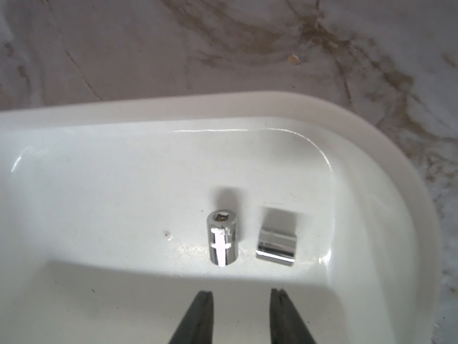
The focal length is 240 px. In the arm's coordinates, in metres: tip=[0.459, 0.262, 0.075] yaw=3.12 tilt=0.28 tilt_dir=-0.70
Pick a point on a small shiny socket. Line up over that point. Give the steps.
Small shiny socket: pixel (223, 243)
Spot straight below the gripper: (263, 231)
Offset right in the picture ≈ -0.025 m
Offset up in the picture ≈ -0.010 m
Picture right, in the arm's axes = (cos(yaw), sin(yaw)) = (cos(3.12), sin(3.12)) = (-1.000, 0.022)
Picture up, in the arm's axes = (-sin(yaw), cos(yaw)) = (-0.022, -1.000)
Move = offset right × picture right + offset up × picture up = -0.025 × (-1.000, 0.022) + (-0.010) × (-0.022, -1.000) = (0.025, 0.009) m
New position = tip + move = (0.459, 0.262) + (0.025, 0.009) = (0.484, 0.271) m
Distance to move = √(0.025² + 0.009²) = 0.027 m
Lined up before moving (within 0.02 m)? 0.027 ≥ 0.02, so no
